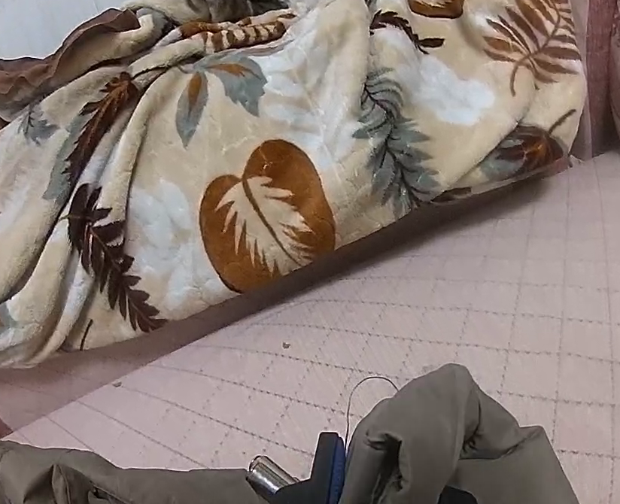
<question>How far is the beige leaf-print blanket located at [241, 164] located from pixel [113, 177]? Roughly is fine.</question>
<answer>about 0.11 meters</answer>
<question>How far is pixel [366, 344] located from pixel [29, 175]? Roughly is fine.</question>
<answer>about 0.35 meters</answer>
<question>How far is pixel [569, 57] located from pixel [227, 268]? Roughly is fine.</question>
<answer>about 0.38 meters</answer>
